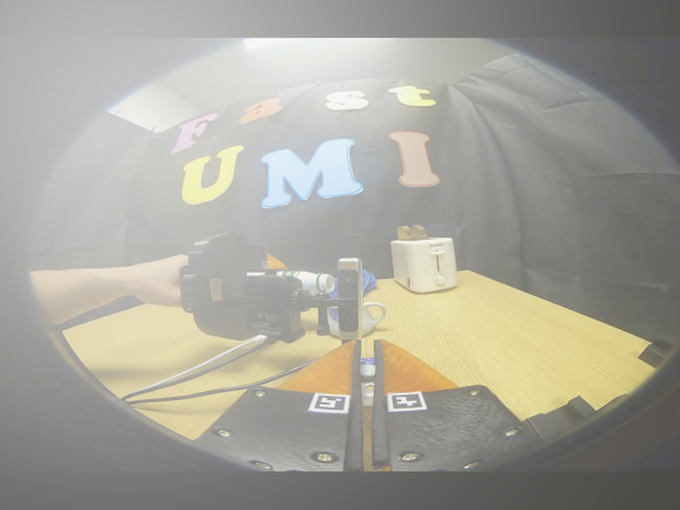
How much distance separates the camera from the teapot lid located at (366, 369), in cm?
About 10.3 centimetres.
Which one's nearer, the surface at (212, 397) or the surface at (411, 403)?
The surface at (411, 403).
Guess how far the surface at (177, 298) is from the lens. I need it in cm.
About 19.1 centimetres.
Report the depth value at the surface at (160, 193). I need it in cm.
About 78.5 centimetres.
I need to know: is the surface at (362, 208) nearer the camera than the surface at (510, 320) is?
No.
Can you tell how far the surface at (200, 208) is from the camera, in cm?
About 78.7 centimetres.
